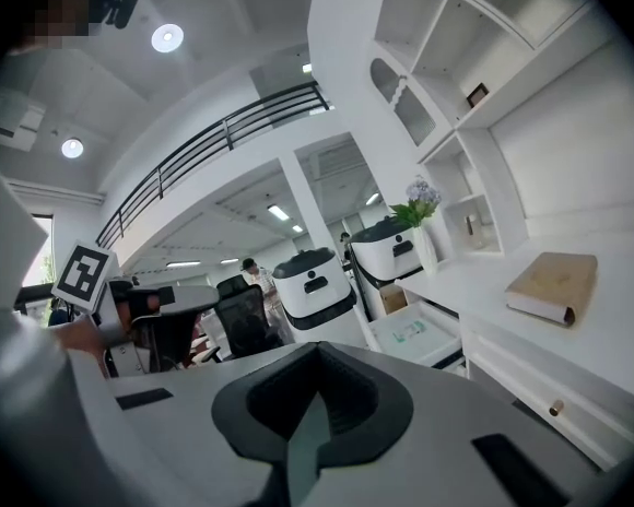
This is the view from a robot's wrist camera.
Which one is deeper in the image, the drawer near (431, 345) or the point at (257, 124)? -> point at (257, 124)
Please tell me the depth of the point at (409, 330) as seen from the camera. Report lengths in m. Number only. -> 0.61
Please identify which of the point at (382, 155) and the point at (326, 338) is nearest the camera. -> point at (326, 338)
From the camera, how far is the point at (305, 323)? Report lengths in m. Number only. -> 1.08
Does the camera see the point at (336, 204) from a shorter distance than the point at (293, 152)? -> No.
